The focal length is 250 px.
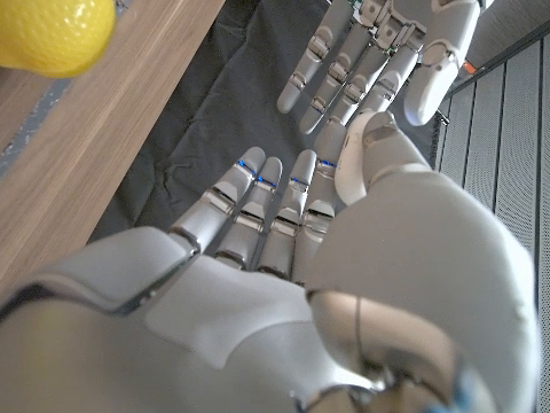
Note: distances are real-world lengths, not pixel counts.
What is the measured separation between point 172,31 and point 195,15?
9.3 cm

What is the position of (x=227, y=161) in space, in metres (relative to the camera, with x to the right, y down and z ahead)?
(-0.105, -0.094, 0.592)

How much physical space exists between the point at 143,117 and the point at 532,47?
2.29 m

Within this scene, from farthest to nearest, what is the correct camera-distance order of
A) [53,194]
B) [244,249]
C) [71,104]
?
[53,194] → [71,104] → [244,249]

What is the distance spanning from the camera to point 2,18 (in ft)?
0.48

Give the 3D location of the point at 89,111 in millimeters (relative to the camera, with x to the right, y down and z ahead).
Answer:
(-206, -97, 304)

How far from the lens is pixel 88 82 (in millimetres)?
281

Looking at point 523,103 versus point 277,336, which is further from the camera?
point 523,103

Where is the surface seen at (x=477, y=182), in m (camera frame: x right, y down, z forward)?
(1.236, -0.132, 1.477)

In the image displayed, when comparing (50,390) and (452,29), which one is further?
(452,29)

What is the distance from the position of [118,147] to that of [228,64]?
0.35 m

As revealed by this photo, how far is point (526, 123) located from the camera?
137.3 cm

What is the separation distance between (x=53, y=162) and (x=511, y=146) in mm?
1968

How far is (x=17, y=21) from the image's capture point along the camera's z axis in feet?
0.48

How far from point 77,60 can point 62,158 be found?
162mm

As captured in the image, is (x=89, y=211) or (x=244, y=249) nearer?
(x=244, y=249)

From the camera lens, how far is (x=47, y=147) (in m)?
0.26

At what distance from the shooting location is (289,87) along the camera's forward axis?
0.23 meters

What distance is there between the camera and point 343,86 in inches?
9.04

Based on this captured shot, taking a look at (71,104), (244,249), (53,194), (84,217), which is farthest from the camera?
(84,217)

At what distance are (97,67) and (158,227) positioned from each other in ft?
0.92

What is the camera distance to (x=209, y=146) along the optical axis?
0.58 metres

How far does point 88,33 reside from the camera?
0.17 metres
